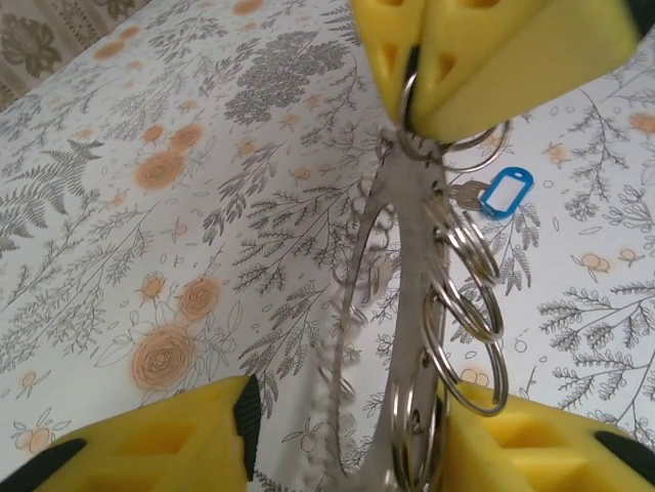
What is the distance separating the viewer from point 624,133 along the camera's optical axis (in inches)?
10.80

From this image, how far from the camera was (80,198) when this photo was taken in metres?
0.338

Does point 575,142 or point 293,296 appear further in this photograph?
point 575,142

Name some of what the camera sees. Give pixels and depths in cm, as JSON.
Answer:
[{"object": "keys", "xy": [469, 194], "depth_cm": 26.6}, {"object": "blue tag", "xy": [507, 192], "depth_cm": 26.2}]

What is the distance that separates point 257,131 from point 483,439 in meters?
0.325

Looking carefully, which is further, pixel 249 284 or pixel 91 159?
pixel 91 159

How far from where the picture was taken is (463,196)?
26.6cm

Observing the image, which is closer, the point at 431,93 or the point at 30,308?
the point at 431,93

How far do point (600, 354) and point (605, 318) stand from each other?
21 mm

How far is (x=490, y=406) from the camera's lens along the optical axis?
7.3 cm

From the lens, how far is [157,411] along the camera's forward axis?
73 mm

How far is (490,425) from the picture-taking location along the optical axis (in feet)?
0.237

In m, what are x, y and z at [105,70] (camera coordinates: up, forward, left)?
(0.208, 0.466, 0.266)

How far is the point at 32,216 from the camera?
33.6cm

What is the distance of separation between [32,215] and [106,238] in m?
0.091

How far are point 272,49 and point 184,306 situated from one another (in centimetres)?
30.1

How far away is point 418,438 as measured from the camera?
0.073m

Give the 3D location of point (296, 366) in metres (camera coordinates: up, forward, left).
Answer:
(-0.066, 0.222, 0.019)
